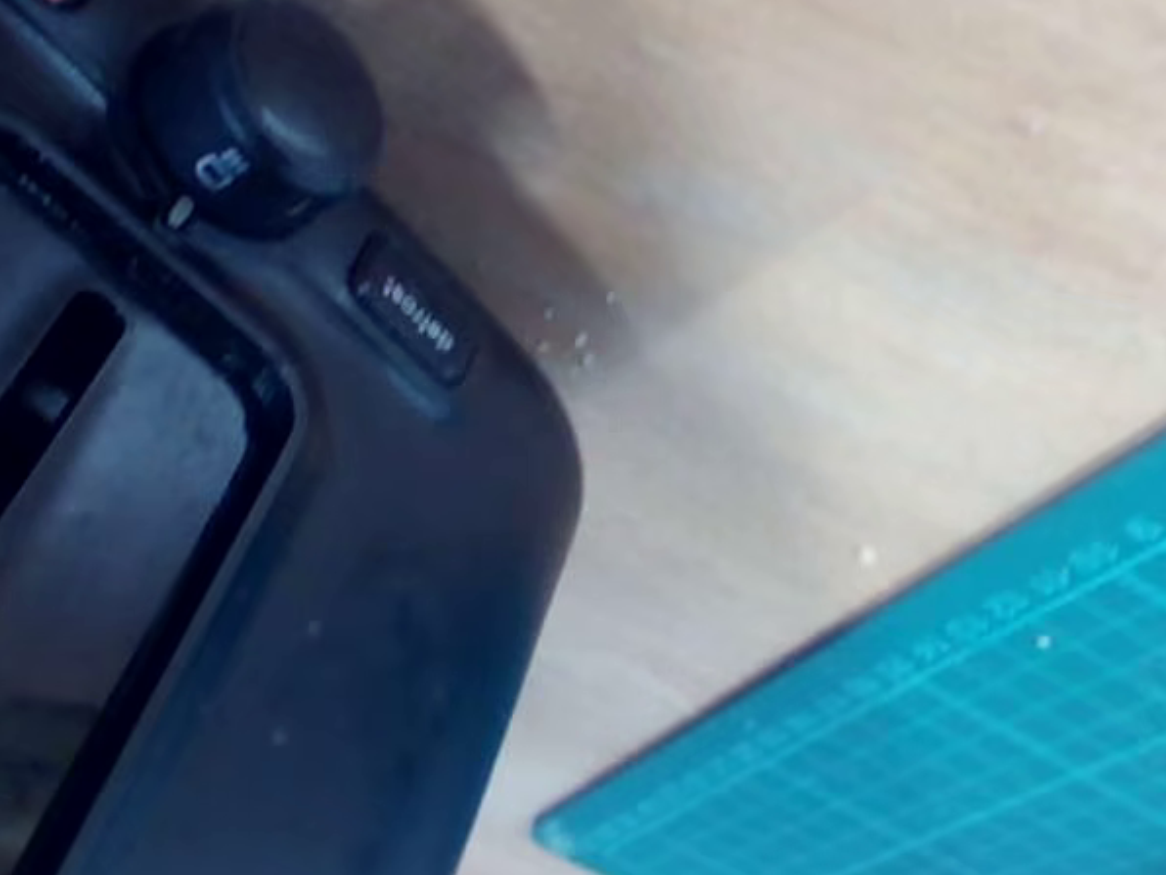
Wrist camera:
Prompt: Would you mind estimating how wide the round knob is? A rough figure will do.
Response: Best guess: 0.04 m.

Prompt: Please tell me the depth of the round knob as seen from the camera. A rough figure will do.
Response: It's about 0.24 m away.

